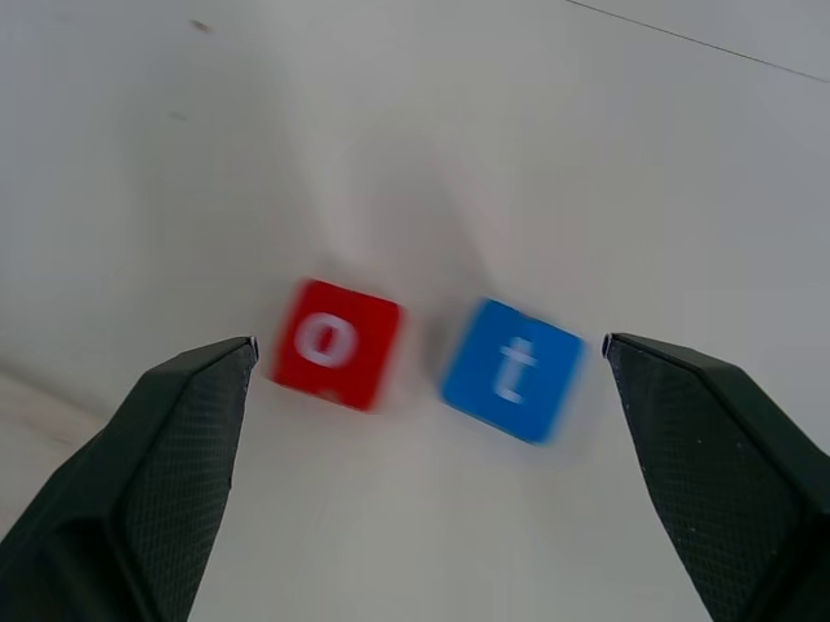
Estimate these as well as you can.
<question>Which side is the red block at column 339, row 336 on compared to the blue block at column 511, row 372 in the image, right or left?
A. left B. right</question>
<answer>A</answer>
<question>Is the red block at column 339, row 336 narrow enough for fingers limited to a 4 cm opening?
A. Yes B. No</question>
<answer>A</answer>
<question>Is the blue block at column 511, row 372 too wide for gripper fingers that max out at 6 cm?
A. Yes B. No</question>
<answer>B</answer>
